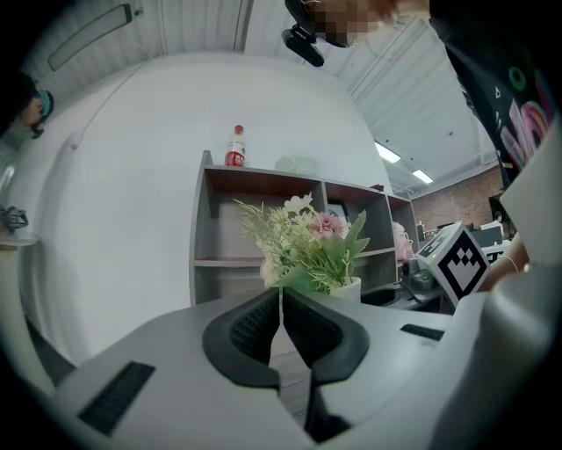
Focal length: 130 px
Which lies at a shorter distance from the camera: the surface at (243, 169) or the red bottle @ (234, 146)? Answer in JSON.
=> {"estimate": "surface at (243, 169)"}
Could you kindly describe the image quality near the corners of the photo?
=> Dark, with fisheye distortion.
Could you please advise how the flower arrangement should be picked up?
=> Please grip it gently by its pot rather than by the petals or leaves, and keep it upright.
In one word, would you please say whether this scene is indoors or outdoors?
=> Indoors
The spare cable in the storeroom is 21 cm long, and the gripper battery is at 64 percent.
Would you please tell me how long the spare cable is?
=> The spare cable is 21 cm long.
